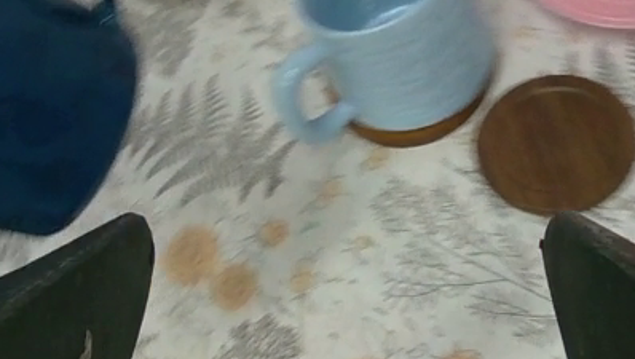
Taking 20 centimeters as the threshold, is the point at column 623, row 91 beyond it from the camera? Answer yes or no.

yes

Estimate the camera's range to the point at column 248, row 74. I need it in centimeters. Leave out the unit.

49.4

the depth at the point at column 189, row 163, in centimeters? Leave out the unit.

47.6

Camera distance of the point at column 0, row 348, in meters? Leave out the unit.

0.089

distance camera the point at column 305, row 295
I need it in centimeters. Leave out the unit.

39.8

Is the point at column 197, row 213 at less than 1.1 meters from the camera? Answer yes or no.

yes

